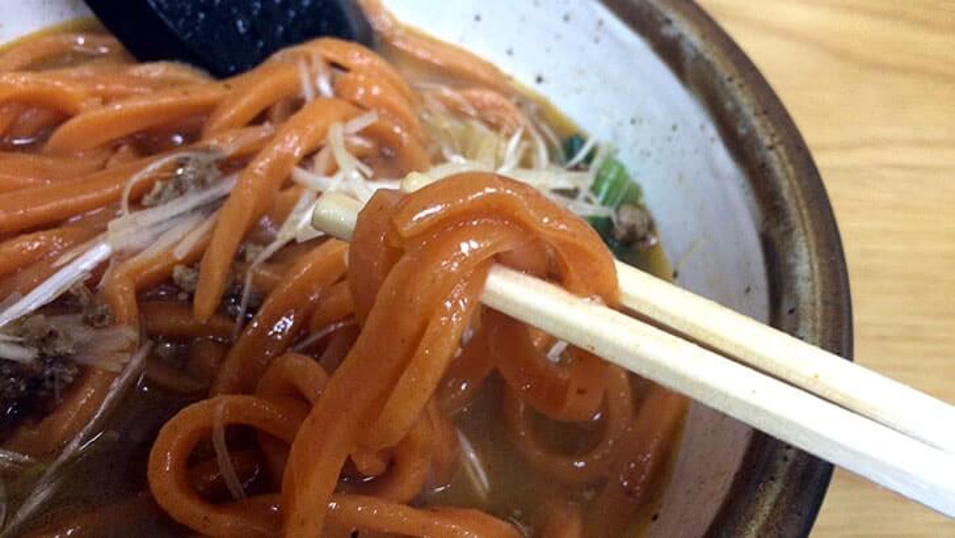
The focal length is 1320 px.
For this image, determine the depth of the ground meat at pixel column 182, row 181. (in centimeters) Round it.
About 26 cm.
